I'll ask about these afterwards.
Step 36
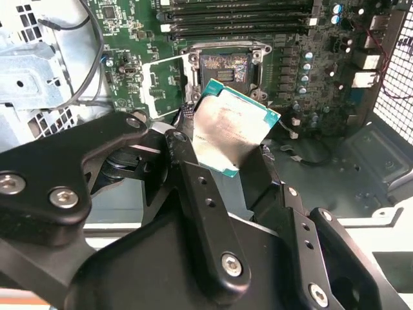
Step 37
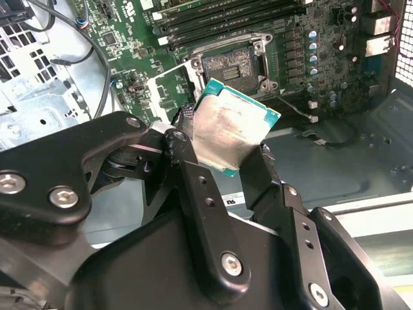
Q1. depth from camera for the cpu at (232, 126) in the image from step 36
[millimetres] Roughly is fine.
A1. Approx. 141mm.

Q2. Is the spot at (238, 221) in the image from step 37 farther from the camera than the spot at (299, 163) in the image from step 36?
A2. No.

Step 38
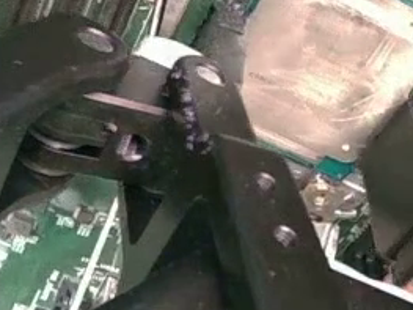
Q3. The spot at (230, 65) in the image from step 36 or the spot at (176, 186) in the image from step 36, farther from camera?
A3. The spot at (230, 65) in the image from step 36.

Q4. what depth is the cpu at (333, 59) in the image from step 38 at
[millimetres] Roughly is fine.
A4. Approx. 139mm.

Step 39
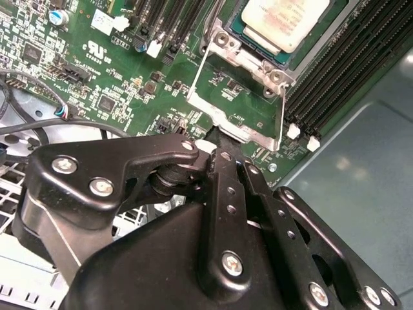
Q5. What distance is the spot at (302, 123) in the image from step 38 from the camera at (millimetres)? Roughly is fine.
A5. Approx. 149mm.

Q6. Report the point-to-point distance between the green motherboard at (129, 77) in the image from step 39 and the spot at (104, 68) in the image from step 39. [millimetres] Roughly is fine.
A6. Approx. 18mm.

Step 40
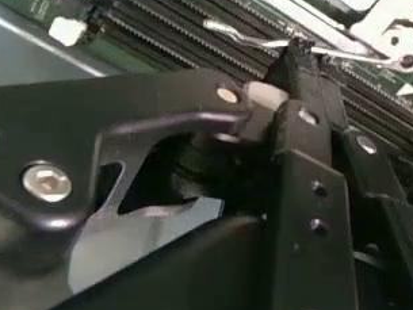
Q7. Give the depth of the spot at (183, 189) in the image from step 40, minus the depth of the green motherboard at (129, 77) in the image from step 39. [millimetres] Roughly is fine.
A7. -77mm.

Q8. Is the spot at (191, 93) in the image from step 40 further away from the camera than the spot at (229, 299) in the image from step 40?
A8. Yes.

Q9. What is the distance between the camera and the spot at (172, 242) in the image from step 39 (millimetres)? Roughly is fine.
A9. Approx. 68mm.

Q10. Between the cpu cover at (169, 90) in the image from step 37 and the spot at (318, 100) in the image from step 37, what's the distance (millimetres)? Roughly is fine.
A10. Approx. 181mm.

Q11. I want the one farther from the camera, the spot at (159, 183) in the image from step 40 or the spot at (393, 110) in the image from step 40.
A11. The spot at (393, 110) in the image from step 40.

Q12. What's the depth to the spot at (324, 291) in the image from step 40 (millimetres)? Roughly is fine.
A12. Approx. 70mm.

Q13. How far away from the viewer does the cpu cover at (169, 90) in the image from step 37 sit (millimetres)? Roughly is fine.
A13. Approx. 314mm.

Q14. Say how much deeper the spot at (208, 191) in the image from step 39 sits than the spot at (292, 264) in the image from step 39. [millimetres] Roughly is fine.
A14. Approx. 21mm.

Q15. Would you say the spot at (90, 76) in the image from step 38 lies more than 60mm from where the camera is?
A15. Yes.

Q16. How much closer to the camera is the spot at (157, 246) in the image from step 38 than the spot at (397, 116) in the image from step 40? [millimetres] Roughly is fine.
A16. 99mm.

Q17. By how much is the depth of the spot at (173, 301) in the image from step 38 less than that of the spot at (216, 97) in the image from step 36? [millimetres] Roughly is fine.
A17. 61mm.

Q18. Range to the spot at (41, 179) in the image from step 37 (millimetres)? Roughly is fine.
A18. Approx. 62mm.

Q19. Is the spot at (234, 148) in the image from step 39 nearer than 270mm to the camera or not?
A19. Yes.

